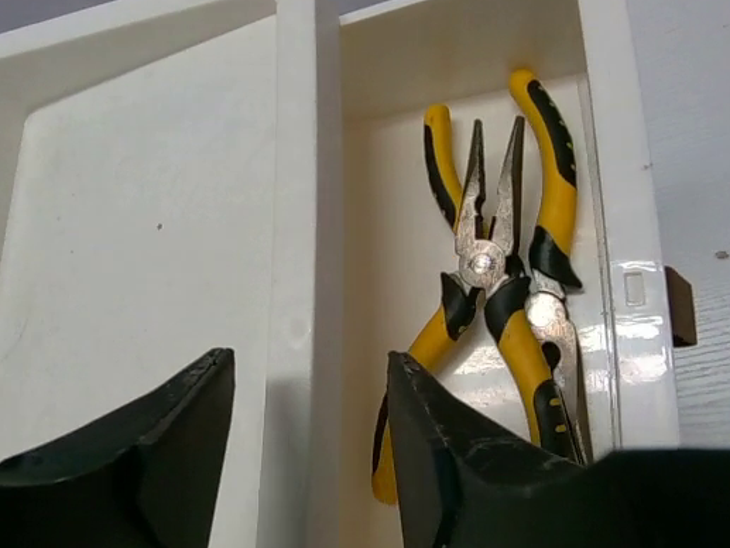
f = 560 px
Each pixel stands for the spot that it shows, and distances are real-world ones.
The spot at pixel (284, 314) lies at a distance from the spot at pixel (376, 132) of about 13.8 centimeters.
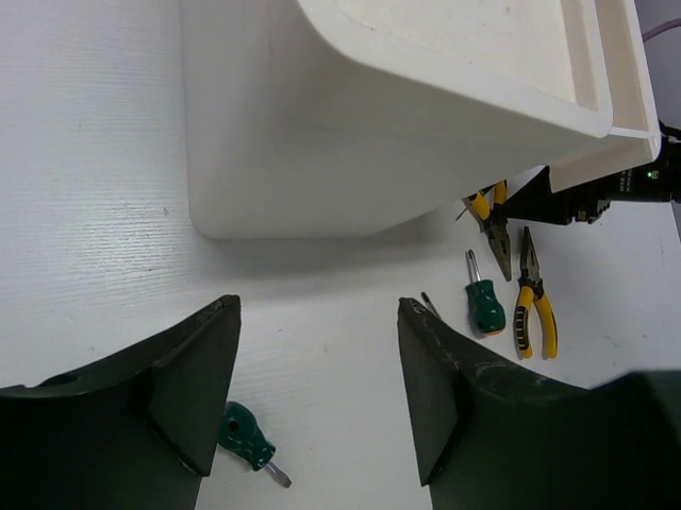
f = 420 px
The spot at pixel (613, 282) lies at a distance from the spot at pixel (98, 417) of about 68.6 centimeters.
